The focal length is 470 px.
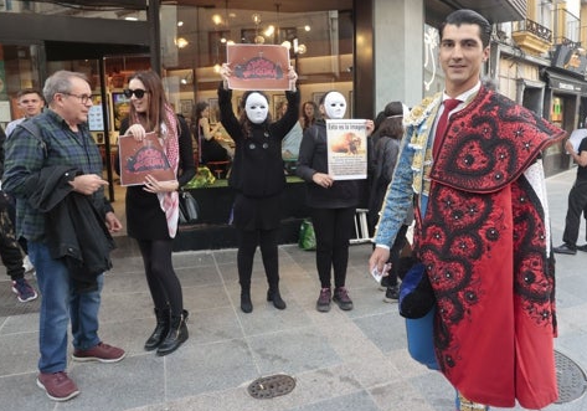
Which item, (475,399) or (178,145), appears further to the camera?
(178,145)

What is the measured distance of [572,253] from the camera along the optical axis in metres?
6.05

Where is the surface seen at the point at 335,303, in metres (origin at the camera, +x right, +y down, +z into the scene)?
(0.40, 0.92, 4.48)

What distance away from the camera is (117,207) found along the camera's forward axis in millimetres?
8535

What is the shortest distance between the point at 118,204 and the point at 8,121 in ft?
9.42

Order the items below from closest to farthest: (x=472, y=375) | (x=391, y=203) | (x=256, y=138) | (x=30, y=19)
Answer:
(x=472, y=375) → (x=391, y=203) → (x=256, y=138) → (x=30, y=19)

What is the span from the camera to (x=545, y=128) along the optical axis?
1761mm

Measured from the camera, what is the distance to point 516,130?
173 centimetres

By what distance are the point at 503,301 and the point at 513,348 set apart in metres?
0.20

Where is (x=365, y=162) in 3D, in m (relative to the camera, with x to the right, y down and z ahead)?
(0.67, -0.40, 4.30)

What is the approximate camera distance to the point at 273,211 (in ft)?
13.9

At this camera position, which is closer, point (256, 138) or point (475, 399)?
point (475, 399)

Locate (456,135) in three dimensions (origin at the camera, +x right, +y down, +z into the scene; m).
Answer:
(0.66, -0.28, 1.86)

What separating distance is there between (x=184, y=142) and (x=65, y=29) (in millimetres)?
3469

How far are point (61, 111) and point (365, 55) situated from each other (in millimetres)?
4882

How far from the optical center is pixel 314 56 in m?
8.13

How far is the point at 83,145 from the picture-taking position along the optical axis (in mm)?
3174

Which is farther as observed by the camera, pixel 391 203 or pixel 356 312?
pixel 356 312

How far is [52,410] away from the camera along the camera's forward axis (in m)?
3.03

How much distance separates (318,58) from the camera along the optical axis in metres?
8.10

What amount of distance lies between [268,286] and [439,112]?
3.20 m

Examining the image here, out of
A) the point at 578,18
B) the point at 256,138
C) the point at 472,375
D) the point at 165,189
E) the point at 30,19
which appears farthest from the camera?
the point at 578,18

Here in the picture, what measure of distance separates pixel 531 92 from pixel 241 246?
12839 millimetres
